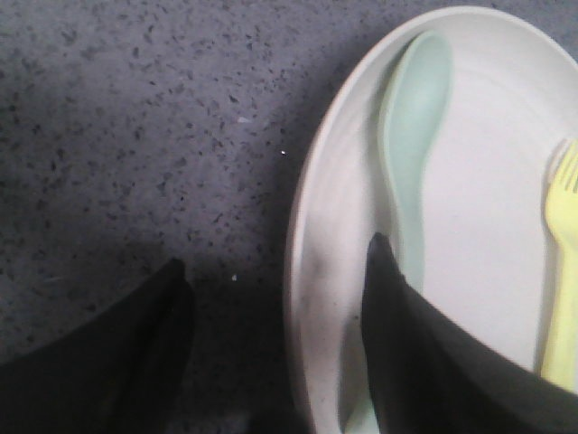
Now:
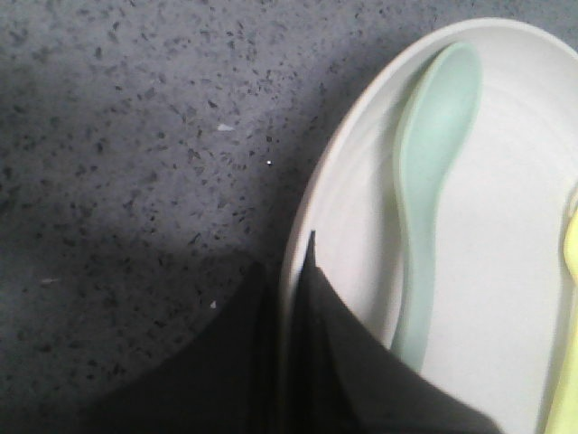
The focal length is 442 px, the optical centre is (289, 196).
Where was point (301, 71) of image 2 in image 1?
[311, 71]
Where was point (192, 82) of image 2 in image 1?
[216, 79]
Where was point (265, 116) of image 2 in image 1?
[280, 110]
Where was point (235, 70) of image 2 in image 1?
[253, 69]
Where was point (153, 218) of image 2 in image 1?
[182, 198]
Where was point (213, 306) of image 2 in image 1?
[234, 278]
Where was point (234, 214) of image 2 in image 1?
[252, 197]
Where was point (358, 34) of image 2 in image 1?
[363, 38]
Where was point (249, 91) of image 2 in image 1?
[265, 88]
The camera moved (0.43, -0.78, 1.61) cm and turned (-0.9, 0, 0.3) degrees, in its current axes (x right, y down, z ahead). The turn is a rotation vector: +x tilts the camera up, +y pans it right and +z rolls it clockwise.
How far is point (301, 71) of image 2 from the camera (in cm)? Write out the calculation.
In image 1: (311, 71)
Lens distortion: small
With the camera's turn undone = (311, 71) rotated by (0.9, 0, -0.3) degrees = (310, 63)
Parallax in x = 310 - 301 = 9 px, too small to triangulate
Estimated depth ≈ 15.9 cm
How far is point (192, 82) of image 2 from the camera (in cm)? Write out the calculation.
In image 1: (216, 79)
Lens distortion: small
With the camera's turn undone = (216, 79) rotated by (0.9, 0, -0.3) degrees = (215, 72)
Parallax in x = 215 - 192 = 23 px
Pixels from centre = 215 - 289 = -74 px
Depth = (focal length · move right - pixels from centre · move ahead) / parallax = (442 · 0.43 - (-74) · 1.61) / 23 = (190.06 - (-119.14)) / 23 = 309.2 / 23 = 13.4 cm
